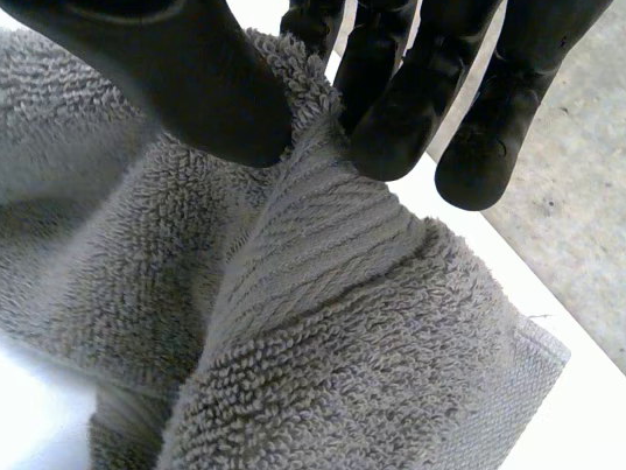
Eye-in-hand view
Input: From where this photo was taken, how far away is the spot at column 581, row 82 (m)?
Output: about 0.534 meters
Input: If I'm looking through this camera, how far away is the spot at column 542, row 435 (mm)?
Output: about 382 millimeters
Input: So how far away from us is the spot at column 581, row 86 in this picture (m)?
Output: about 0.534 meters
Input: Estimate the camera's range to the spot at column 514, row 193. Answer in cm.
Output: about 60.3 centimeters
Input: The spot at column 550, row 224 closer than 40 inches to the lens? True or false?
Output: true
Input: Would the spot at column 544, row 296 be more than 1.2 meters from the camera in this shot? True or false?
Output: false
